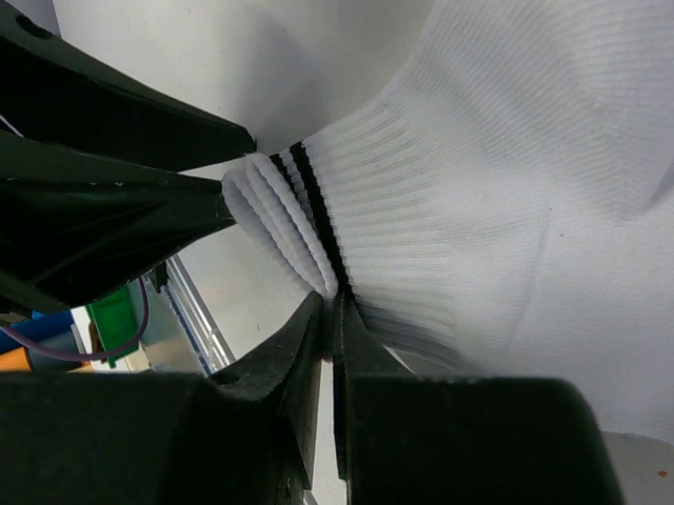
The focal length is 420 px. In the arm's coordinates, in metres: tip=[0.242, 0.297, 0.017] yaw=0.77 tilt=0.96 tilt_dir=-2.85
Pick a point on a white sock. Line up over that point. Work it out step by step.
White sock: pixel (497, 194)
Where the gripper would land: (334, 299)
Gap right in the image ~ 0.055 m
Gap up in the image ~ 0.055 m
Image right, in the arm's axes = (cos(yaw), sin(yaw)) = (cos(0.77), sin(0.77)) = (0.718, 0.696)
Image up, in the arm's axes = (-sin(yaw), cos(yaw)) = (-0.696, 0.718)
Move = gap right * image right + gap up * image up = 0.055 * (0.718, 0.696) + 0.055 * (-0.696, 0.718) = (0.001, 0.078) m
Target = tip + move = (0.242, 0.297) + (0.001, 0.078) = (0.243, 0.375) m
Distance to move = sqrt(0.001**2 + 0.078**2) = 0.078 m
Already lined up (within 0.02 m)? 0.078 >= 0.02, so no
